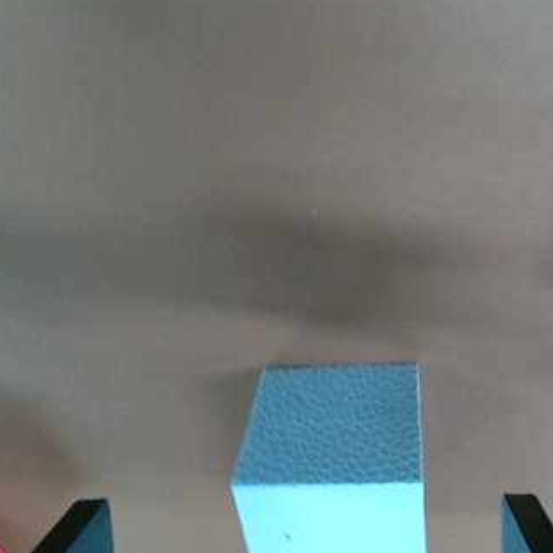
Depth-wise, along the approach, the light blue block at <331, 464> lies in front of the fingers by 2 inches.
